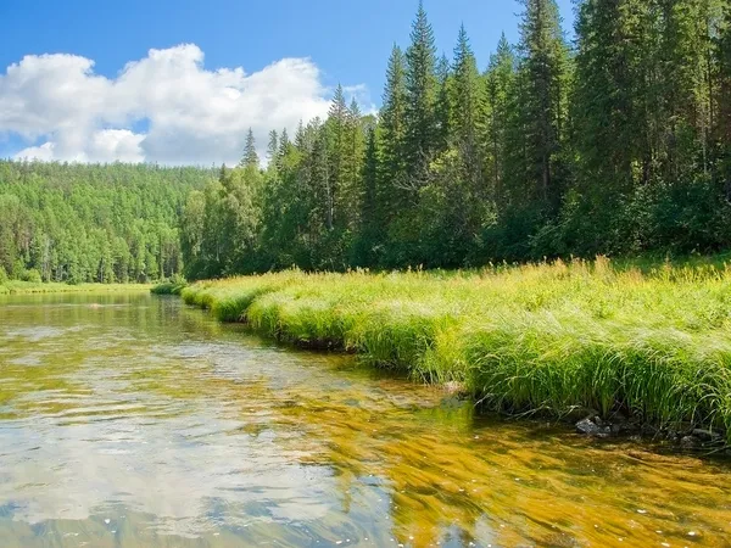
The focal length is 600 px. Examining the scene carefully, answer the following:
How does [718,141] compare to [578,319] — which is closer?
[578,319]

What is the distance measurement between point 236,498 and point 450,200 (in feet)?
133

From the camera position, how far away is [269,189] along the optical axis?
77.8m

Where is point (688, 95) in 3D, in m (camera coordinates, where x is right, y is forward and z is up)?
(17.77, 32.88, 9.80)

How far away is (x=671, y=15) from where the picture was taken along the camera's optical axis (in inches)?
1264

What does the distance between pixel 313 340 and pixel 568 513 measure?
13120 millimetres

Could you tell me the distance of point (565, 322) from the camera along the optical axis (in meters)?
9.26

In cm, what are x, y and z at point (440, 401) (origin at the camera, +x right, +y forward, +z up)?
(129, 1027, -219)

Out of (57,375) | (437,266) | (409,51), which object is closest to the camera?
(57,375)

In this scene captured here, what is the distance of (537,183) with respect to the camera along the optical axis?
41.0 meters

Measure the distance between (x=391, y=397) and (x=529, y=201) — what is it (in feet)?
107

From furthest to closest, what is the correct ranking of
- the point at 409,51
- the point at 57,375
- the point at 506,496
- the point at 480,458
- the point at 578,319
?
the point at 409,51
the point at 57,375
the point at 578,319
the point at 480,458
the point at 506,496

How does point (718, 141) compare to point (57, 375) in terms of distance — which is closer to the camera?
point (57, 375)

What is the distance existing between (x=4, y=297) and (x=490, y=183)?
216 ft

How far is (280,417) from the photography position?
958 cm

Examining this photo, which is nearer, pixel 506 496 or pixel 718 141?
pixel 506 496

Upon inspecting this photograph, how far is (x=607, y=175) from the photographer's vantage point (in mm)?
33156

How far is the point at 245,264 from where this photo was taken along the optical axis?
77062 millimetres

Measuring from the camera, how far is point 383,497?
5980mm

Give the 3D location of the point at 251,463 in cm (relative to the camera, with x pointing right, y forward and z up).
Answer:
(-136, 715, -226)

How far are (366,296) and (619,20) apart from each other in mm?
26422

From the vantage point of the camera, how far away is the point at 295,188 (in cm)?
7200

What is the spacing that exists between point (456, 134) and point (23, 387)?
155 ft
